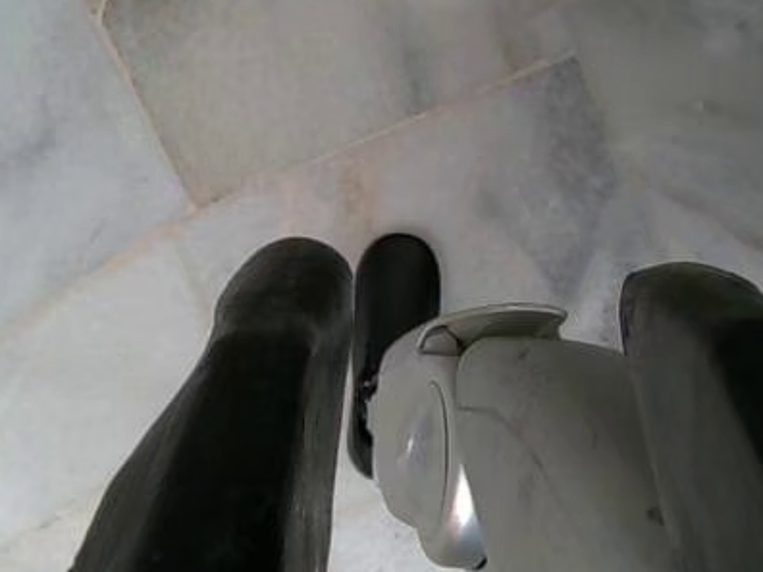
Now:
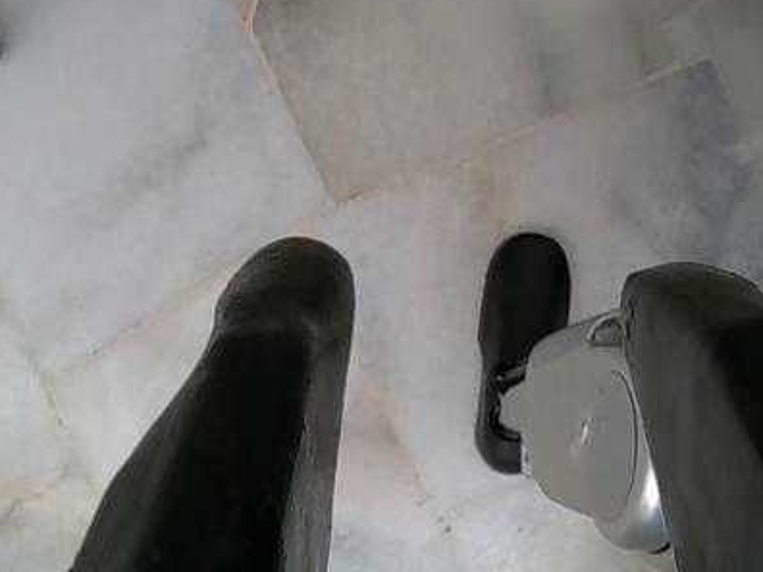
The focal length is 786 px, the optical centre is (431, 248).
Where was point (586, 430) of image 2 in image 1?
[411, 443]
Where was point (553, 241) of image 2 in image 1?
[422, 241]
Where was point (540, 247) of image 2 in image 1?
[409, 247]
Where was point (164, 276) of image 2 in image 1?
[12, 286]
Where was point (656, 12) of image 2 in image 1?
[521, 9]
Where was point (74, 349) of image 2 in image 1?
out of view
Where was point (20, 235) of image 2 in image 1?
out of view
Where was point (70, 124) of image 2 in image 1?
out of view
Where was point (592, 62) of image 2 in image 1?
[459, 59]
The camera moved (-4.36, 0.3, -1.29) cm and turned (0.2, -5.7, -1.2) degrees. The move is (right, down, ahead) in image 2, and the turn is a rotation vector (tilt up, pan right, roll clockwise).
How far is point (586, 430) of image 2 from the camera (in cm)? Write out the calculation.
Match in image 1: (411, 443)
Lens distortion: small
Corrected for the turn = (411, 443) rotated by (-0.2, 5.7, 1.2) degrees = (485, 447)
Parallax in x = 485 - 586 = -101 px
Pixels from centre = 485 - 431 = 54 px
Depth = (focal length × move right - pixels from centre × move ahead) / parallax = (786 × (-4.36) - 54 × (-1.29)) / (-101) = (-3426.96 - (-69.66)) / (-101) = -3357.3 / (-101) = 33.2 cm
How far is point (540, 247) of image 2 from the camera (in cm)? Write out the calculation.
Match in image 1: (409, 247)
Lens distortion: small
Corrected for the turn = (409, 247) rotated by (-0.2, 5.7, 1.2) degrees = (487, 250)
Parallax in x = 487 - 540 = -53 px
Pixels from centre = 487 - 431 = 56 px
Depth = (focal length × move right - pixels from centre × move ahead) / parallax = (786 × (-4.36) - 56 × (-1.29)) / (-53) = (-3426.96 - (-72.24)) / (-53) = -3354.72 / (-53) = 63.3 cm
